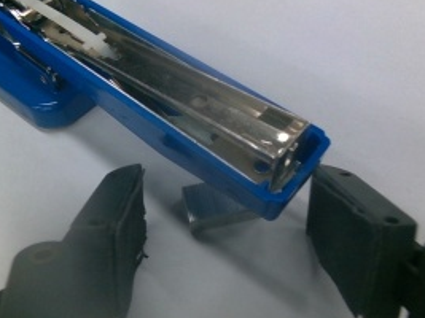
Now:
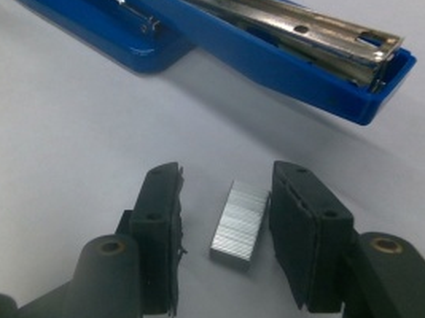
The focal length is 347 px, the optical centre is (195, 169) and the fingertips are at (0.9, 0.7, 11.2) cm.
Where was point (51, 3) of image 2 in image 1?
out of view
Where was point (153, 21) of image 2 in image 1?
[52, 72]
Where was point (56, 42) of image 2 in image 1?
out of view
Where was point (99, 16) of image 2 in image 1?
out of view
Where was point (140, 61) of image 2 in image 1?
[44, 116]
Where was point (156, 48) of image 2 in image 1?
[59, 101]
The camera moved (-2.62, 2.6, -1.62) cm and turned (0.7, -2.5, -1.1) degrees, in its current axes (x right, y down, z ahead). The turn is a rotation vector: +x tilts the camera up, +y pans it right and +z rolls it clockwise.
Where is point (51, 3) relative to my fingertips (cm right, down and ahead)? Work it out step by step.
Match in image 1: out of view, so can't triangulate
Depth by eye ~ 16.0 cm
Right of the camera = (x - centre x) * depth / focal length = (51 - 195) * 16.0 / 347 = -6.6 cm
Down from the camera = (y - centre y) * depth / focal length = (3 - 169) * 16.0 / 347 = -7.7 cm
From the fingertips = (right, down, depth) - fingertips = (-6.6, -7.7, 16.0) - (0.9, 0.7, 11.2) = (-7.5, -8.4, 4.8) cm
If I closed now, would that point be between the fingertips? no
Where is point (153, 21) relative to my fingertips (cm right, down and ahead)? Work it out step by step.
Match in image 1: (52, 72)
Lens distortion: small
With the camera's turn undone = (52, 72) rotated by (-0.7, 2.5, 1.1) degrees = (72, 76)
Parallax in x = 72 - 153 = -81 px
Pixels from centre = 72 - 195 = -123 px
Depth = (focal length * move right - pixels from centre * move ahead) / parallax = (347 * (-2.62) - (-123) * (-1.62)) / (-81) = (-909.14 - 199.26) / (-81) = -1108.4 / (-81) = 13.7 cm
Right of the camera = (x - centre x) * depth / focal length = (153 - 195) * 13.7 / 347 = -1.7 cm
Down from the camera = (y - centre y) * depth / focal length = (21 - 169) * 13.7 / 347 = -5.8 cm
From the fingertips = (right, down, depth) - fingertips = (-1.7, -5.8, 13.7) - (0.9, 0.7, 11.2) = (-2.6, -6.5, 2.5) cm
If I closed now, would that point be between the fingertips? no
